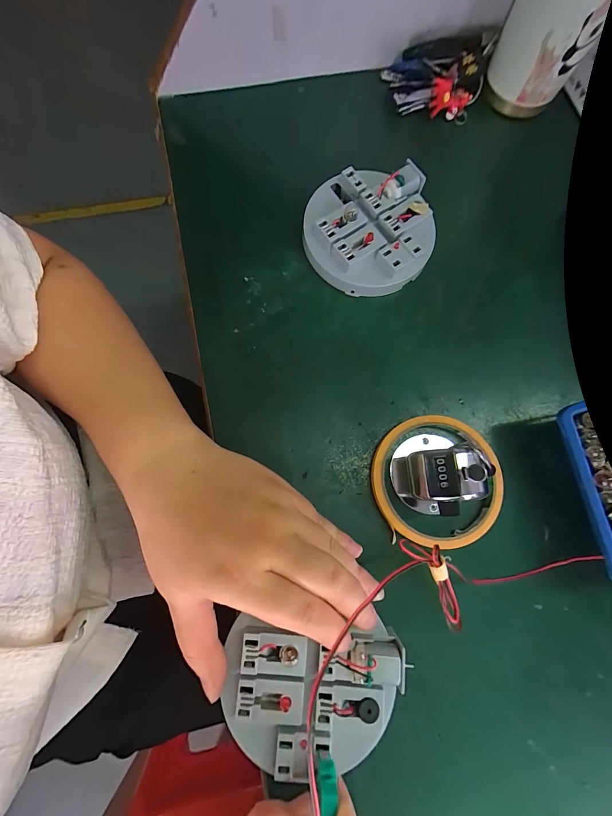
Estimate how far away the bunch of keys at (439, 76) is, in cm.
29.8
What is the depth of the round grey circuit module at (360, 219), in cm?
26.4
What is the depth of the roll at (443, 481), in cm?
23.3
